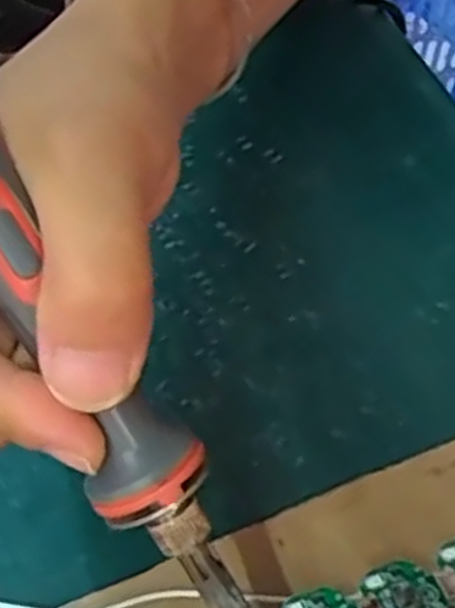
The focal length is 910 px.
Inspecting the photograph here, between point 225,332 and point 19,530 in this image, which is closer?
point 19,530

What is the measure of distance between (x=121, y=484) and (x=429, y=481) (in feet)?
0.39

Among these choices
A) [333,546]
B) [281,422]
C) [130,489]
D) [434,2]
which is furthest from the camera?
[434,2]

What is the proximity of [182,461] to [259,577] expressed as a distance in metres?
0.08

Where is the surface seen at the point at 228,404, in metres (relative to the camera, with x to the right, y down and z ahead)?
(0.000, 0.033, 0.296)

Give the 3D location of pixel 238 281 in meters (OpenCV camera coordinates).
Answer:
(0.004, -0.008, 0.328)

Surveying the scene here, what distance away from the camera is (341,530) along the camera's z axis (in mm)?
264

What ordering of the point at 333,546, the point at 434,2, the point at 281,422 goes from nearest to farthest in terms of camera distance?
the point at 333,546
the point at 281,422
the point at 434,2

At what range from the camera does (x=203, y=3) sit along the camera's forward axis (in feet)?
0.86

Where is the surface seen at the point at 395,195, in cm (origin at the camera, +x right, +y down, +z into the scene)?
(6.2, -4.0, 34.8)

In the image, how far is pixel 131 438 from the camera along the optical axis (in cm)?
19.0

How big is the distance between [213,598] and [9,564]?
0.08m

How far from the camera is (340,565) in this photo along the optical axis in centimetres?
25.8

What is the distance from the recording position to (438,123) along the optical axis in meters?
0.37

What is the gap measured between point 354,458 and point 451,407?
36mm

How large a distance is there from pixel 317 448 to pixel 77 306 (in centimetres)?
13.2

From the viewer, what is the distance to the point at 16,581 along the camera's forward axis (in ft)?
0.84

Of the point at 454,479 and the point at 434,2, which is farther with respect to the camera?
the point at 434,2

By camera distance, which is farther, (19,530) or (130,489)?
(19,530)

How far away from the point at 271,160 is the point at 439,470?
5.71 inches

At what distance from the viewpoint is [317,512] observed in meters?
0.27

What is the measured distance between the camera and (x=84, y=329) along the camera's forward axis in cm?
17.4

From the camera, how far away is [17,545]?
26.6cm
